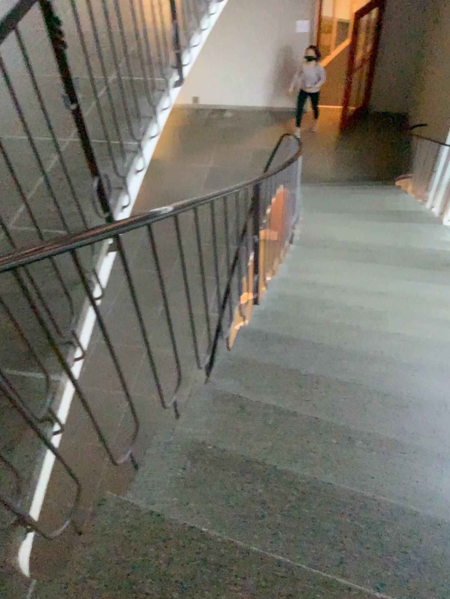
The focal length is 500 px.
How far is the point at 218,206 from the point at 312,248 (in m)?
2.46

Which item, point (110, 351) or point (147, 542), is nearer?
point (147, 542)

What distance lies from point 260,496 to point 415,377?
1159 millimetres

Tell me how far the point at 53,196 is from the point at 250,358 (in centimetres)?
112

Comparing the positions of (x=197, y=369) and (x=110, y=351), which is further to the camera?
(x=197, y=369)

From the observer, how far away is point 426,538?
1412 mm

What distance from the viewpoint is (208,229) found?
6.22ft

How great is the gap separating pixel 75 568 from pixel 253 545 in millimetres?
458

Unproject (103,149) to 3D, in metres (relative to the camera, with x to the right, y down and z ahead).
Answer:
(-0.59, -0.70, 2.44)

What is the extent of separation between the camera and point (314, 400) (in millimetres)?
2074

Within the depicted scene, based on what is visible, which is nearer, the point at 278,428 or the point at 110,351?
the point at 110,351

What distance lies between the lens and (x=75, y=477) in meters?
1.13

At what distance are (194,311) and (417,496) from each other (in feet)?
3.19

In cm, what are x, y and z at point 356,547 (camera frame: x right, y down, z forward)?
(37, 71, 139)

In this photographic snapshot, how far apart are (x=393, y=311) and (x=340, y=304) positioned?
33cm

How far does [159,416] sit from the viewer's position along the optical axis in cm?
172

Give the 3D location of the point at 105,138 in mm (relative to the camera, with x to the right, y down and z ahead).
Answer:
(-591, -775, 2498)

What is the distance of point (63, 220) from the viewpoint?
6.60 feet

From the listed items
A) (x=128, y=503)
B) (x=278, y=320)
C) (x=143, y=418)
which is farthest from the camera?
(x=278, y=320)

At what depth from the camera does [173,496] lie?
1.50 meters

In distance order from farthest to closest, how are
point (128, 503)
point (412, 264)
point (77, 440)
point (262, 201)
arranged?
point (412, 264) → point (262, 201) → point (128, 503) → point (77, 440)

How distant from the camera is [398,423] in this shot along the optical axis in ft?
6.43

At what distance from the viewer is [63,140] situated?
8.00ft
